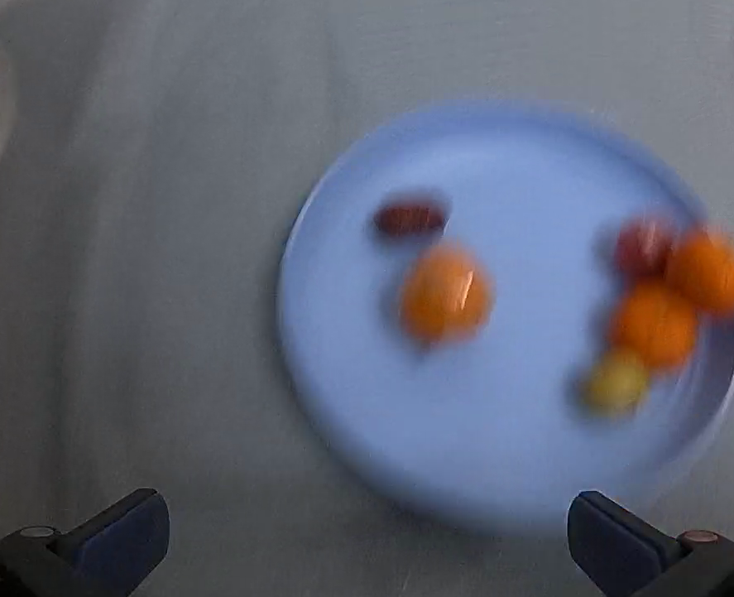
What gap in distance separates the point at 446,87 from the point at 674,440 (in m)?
0.224

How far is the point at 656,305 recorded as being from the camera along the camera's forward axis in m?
0.233

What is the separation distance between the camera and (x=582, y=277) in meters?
0.264

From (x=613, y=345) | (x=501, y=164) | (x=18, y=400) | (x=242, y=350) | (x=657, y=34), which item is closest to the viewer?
(x=18, y=400)

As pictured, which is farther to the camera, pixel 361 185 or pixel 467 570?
pixel 361 185

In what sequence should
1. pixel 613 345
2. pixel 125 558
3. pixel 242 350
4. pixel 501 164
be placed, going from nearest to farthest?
pixel 125 558, pixel 613 345, pixel 242 350, pixel 501 164

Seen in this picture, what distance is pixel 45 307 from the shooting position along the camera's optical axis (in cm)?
24.6

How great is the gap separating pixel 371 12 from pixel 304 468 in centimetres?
28.9

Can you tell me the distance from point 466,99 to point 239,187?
0.133m

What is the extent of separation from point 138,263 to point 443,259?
15.6 cm

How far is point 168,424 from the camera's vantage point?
10.06 inches

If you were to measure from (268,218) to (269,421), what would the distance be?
10.3cm

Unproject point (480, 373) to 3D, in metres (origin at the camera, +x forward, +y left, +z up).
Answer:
(0.250, -0.047, -0.030)

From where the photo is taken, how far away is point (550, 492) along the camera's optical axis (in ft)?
0.731

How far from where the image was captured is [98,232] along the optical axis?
0.301 m

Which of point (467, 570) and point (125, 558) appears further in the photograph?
point (467, 570)

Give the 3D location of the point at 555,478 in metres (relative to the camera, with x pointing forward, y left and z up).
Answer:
(0.226, -0.074, -0.070)

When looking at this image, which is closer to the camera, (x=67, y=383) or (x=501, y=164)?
(x=67, y=383)

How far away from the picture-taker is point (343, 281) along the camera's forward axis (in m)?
0.268

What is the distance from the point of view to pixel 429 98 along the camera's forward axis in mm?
331

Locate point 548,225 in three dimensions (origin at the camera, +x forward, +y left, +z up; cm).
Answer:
(27.7, -8.4, 3.5)

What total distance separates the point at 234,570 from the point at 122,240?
0.176 meters

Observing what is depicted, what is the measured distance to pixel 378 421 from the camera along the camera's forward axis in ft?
0.781
